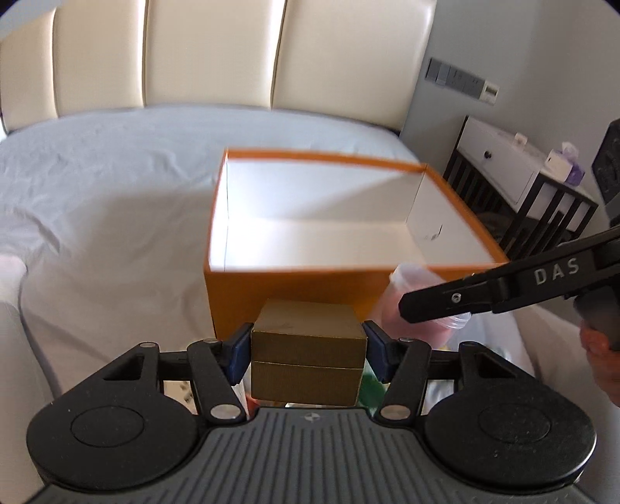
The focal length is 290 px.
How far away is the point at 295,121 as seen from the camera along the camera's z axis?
810 mm

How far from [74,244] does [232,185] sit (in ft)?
0.884

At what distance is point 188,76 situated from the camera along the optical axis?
2.485 feet

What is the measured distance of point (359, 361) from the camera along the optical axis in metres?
0.124

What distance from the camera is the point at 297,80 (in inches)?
31.61

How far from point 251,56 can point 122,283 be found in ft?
2.618

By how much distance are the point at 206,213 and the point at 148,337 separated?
0.739ft

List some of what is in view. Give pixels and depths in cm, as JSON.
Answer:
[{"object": "cream padded leather headboard", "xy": [217, 54], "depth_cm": 71.7}, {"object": "pale grey bedsheet", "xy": [97, 186], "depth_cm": 44.4}, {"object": "white-drawered dark-framed nightstand", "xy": [508, 171], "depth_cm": 72.0}]

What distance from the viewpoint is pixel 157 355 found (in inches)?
3.26

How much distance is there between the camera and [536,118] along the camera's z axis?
891 millimetres

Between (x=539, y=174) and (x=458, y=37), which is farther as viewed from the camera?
(x=458, y=37)

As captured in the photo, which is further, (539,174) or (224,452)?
(539,174)

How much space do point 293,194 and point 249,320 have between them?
222 millimetres

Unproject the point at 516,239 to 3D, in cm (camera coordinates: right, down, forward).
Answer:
(65.5, -6.3, 75.9)

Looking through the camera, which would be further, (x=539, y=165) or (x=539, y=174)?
(x=539, y=165)

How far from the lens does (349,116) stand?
0.899m

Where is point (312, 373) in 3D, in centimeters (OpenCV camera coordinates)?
(0.0, 5.3, 12.7)

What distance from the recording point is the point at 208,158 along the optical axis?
56.4 cm
